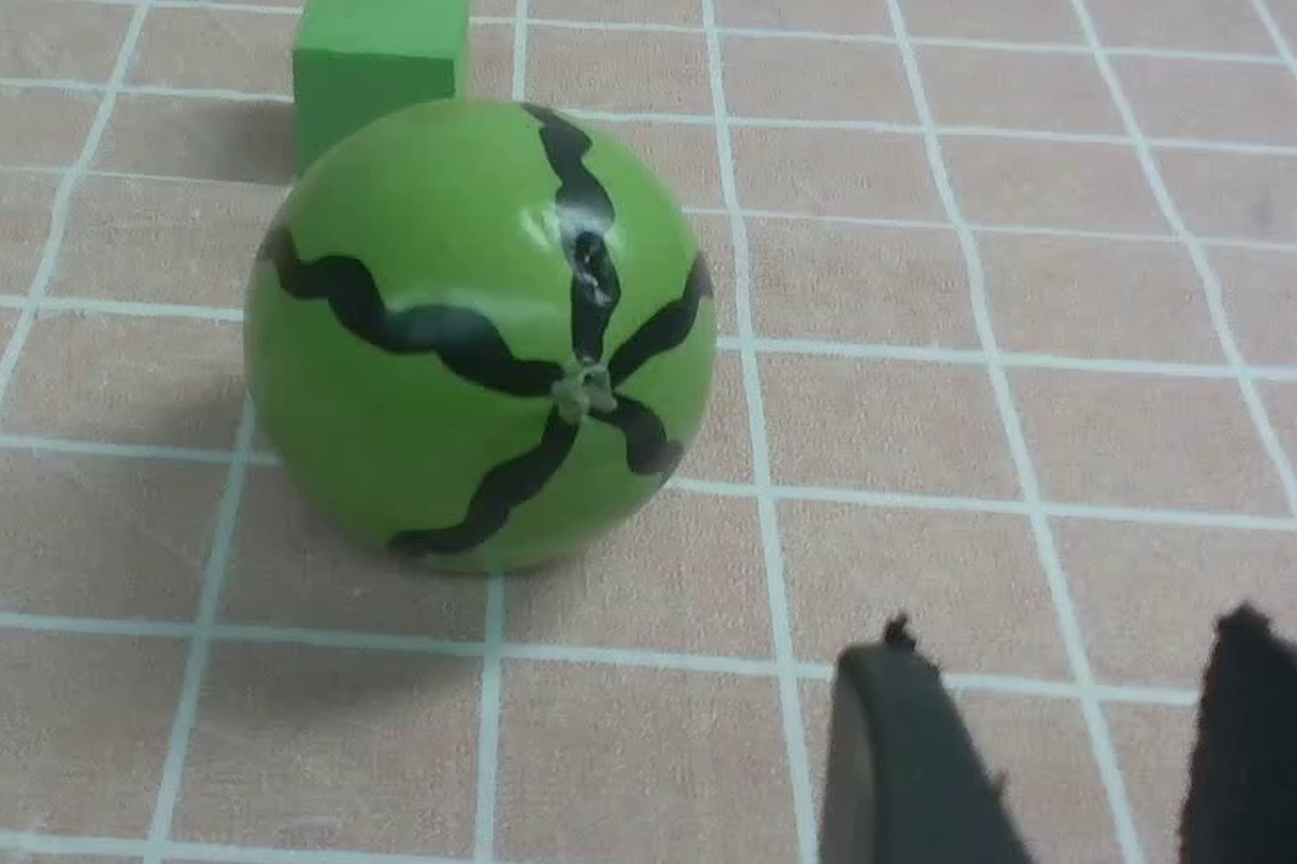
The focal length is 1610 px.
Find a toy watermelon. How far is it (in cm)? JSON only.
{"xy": [481, 288], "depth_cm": 23.2}
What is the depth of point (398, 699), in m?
0.265
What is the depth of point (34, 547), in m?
0.288
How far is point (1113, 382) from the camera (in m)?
0.324
